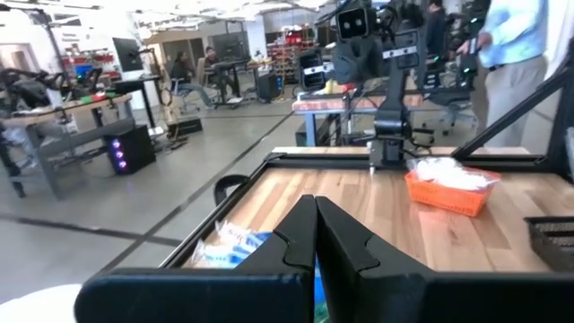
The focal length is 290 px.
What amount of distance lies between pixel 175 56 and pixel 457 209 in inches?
204.53

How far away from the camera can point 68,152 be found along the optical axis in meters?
3.430

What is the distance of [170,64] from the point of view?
4.826 metres

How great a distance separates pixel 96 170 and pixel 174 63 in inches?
85.61

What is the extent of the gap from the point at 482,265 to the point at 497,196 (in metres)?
0.249

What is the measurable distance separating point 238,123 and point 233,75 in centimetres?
102.0

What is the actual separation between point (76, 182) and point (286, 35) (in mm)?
3893

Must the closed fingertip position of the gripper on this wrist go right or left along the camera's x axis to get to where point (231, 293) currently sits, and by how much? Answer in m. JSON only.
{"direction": "left", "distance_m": 0.017}

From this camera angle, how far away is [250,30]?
202.39 inches

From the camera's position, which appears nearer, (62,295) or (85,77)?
(62,295)

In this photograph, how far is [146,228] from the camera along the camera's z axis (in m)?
2.294

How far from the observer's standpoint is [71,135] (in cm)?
318.8

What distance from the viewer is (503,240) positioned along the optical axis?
0.500m

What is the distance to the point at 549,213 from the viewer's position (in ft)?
1.829

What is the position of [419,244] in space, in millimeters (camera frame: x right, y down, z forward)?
(232, 143, 515)

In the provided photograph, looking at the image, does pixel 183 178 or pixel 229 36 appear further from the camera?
pixel 229 36

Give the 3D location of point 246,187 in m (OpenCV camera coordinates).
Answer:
(-0.115, 0.064, 0.783)

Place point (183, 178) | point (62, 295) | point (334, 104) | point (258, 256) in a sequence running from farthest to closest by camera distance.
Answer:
point (183, 178) > point (334, 104) > point (62, 295) > point (258, 256)

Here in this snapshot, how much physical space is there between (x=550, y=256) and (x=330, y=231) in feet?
1.702

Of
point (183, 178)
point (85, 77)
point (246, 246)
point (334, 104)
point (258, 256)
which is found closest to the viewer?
point (258, 256)

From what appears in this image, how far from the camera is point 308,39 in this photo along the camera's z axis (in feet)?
16.783

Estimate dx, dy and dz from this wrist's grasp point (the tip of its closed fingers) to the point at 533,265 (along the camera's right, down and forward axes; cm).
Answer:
(36.6, 13.6, 33.2)

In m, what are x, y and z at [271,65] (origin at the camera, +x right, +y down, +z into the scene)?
(-0.322, -1.801, 5.336)

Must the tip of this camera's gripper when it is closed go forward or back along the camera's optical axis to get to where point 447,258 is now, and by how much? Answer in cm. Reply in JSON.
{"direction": "forward", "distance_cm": 36.5}

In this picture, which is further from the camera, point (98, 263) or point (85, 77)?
point (85, 77)

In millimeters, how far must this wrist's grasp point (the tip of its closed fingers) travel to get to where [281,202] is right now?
609

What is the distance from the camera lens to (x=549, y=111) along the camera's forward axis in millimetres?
680
